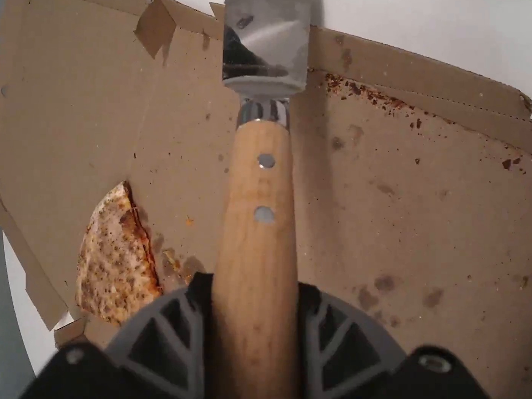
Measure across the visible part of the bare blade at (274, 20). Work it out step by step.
Actual span: about 5.2 cm
Edge pixels: (224, 18), (309, 22)
Span in pixels = sqrt((309 - 224)^2 + (22 - 18)^2) = 85 px
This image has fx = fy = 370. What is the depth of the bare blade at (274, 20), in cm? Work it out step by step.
Depth = focal length * actual span / span in pixels = 370 * 5.2 / 85 = 22.6 cm
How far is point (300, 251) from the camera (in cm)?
27.7
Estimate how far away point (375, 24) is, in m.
0.25
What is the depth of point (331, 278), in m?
0.26
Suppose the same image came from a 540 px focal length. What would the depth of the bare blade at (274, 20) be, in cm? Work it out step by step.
Depth = focal length * actual span / span in pixels = 540 * 5.2 / 85 = 33.0 cm
